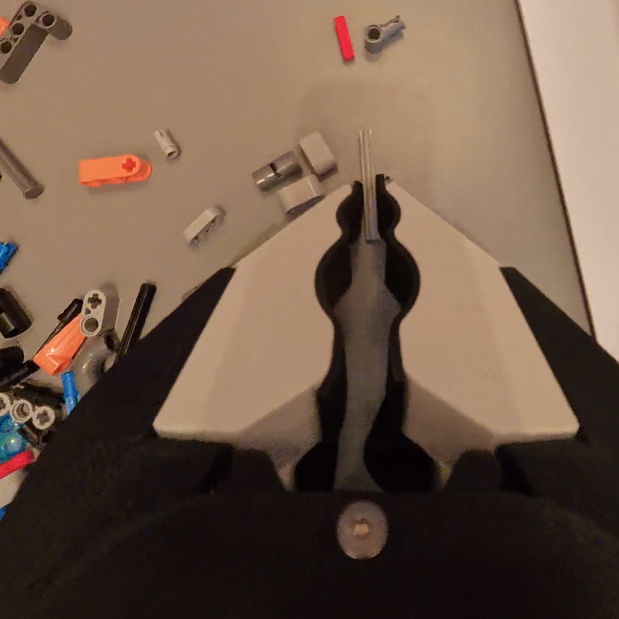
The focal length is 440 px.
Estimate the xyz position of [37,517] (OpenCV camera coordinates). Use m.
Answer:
(-0.032, 0.024, 0.065)

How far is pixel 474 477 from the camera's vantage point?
0.060 metres

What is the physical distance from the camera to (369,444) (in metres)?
0.153

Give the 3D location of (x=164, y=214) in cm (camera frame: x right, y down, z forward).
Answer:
(-5.0, -3.6, 16.1)

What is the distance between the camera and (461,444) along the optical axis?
6.9 cm

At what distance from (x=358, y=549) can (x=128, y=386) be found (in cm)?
4.3

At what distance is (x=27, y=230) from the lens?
170mm

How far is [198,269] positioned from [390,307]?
6.8 centimetres

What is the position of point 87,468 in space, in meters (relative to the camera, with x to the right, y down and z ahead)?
(-0.028, 0.020, 0.068)

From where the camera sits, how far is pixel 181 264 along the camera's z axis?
16.2 centimetres

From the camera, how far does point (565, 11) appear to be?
0.417 feet

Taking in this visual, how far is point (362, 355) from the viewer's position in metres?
0.152

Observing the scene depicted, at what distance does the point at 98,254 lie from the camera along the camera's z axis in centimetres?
16.7

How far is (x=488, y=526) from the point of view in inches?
2.09
